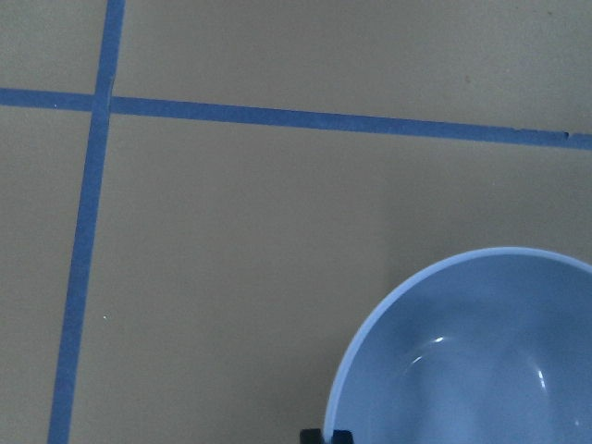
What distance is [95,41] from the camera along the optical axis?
0.240 meters

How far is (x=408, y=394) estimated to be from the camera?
0.209 metres

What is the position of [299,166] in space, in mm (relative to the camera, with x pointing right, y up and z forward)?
(2, 32, 238)

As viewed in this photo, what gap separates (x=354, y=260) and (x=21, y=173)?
0.600ft

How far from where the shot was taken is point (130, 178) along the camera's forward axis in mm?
231

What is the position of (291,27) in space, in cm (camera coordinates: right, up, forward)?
(-0.3, 11.5, 25.0)

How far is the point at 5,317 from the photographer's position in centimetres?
21.6

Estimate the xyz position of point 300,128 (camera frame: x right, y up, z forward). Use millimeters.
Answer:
(2, 54, 241)

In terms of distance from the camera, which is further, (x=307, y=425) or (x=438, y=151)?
(x=438, y=151)

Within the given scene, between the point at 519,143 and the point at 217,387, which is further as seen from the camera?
the point at 519,143

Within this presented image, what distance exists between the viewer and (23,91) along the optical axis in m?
0.233

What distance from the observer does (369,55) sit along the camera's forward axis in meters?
0.251

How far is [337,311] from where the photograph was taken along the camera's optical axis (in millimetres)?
228

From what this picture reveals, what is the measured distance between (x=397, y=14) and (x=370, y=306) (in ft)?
0.566

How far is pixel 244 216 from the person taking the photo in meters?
0.232

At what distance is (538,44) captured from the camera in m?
0.260

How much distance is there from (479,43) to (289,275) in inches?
7.04

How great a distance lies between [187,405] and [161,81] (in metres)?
0.173

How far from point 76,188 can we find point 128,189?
0.027 m

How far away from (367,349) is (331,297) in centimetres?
4.1
